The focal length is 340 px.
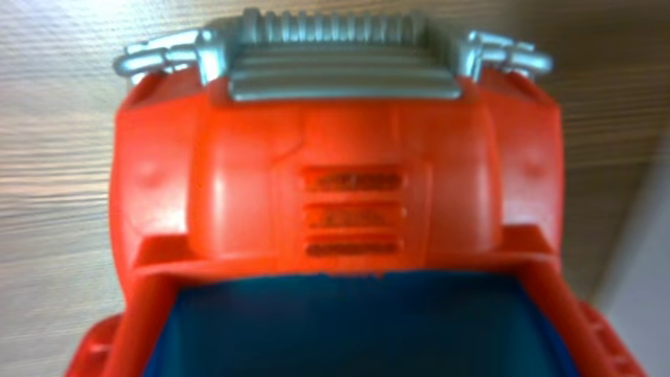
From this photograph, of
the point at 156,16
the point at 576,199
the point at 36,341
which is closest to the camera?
the point at 156,16

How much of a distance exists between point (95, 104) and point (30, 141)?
3.2 cm

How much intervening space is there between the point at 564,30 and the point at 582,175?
0.07 metres

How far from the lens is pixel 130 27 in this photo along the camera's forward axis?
112 mm

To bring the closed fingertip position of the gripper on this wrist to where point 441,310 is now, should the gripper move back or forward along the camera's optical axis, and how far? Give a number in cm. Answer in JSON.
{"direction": "back", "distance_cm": 2.9}

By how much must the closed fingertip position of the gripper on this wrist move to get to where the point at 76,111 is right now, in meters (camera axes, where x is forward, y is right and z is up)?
(0.029, -0.095, 0.062)

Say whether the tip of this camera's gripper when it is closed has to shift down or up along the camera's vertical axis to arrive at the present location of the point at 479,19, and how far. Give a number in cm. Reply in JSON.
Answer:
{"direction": "up", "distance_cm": 9.3}

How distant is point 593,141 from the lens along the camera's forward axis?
143mm

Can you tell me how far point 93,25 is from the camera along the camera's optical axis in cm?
11.1

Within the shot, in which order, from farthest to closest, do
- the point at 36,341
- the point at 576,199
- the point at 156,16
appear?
the point at 36,341, the point at 576,199, the point at 156,16

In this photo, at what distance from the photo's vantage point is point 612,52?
4.96 inches

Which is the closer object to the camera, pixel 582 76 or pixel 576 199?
pixel 582 76

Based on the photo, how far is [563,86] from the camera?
0.13m

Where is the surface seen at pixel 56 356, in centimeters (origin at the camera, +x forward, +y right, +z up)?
(18.8, -15.7, -9.4)

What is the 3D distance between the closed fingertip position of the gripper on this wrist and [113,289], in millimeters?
132

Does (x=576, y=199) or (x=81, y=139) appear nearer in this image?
(x=81, y=139)

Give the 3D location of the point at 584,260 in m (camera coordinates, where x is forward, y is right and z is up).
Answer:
(0.177, 0.131, -0.037)

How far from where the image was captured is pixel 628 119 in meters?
0.14

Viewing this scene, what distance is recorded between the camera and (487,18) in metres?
0.12

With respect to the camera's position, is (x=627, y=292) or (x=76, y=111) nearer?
(x=76, y=111)

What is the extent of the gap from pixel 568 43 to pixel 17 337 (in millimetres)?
292

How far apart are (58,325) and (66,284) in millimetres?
32

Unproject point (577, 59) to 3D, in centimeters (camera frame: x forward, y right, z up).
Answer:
(12.6, 9.1, 4.9)

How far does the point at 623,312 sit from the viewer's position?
178mm

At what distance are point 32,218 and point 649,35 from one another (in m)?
0.26

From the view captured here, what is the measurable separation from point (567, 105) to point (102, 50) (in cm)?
17.4

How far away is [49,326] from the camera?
0.580 feet
